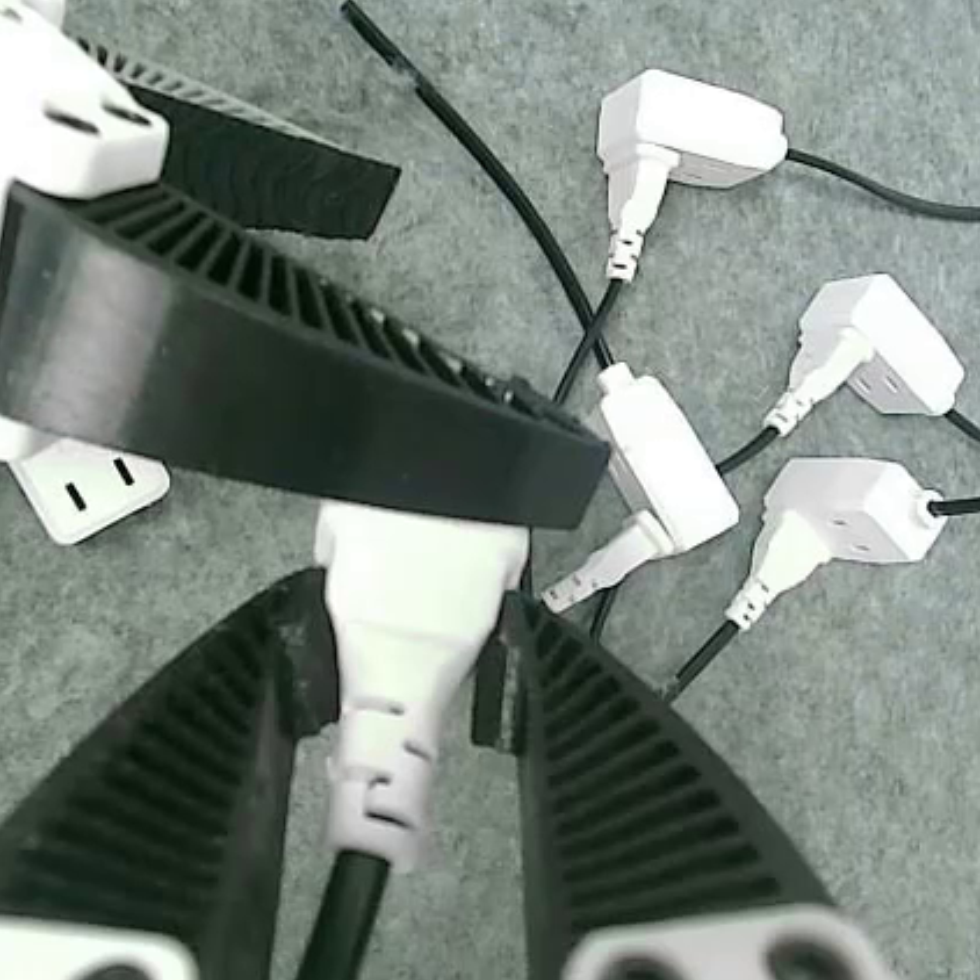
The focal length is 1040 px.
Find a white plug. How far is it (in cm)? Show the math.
Location: (407, 593)
Edges: (377, 857), (424, 519)
Apparent size = √((424 − 377)² + (857 − 519)²) = 341 px
Actual size ≈ 3.8 cm
Depth = focal length × actual size ÷ apparent size = 1040 × 3.8 ÷ 341 = 11.6 cm
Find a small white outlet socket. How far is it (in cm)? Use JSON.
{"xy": [89, 493], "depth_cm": 24.6}
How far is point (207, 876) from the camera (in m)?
0.086
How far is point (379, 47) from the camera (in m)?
0.297
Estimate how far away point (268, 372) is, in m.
0.103
